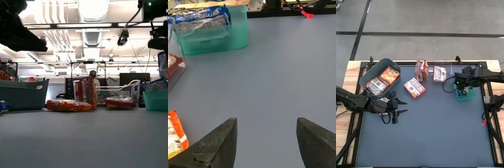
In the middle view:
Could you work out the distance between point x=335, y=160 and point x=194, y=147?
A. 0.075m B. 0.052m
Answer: B
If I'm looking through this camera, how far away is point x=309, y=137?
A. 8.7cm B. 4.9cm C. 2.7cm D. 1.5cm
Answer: A
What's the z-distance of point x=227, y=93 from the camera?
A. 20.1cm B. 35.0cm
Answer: B
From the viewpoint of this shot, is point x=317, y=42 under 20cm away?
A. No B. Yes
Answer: A
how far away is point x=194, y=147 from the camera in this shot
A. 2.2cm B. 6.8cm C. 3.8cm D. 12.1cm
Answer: B
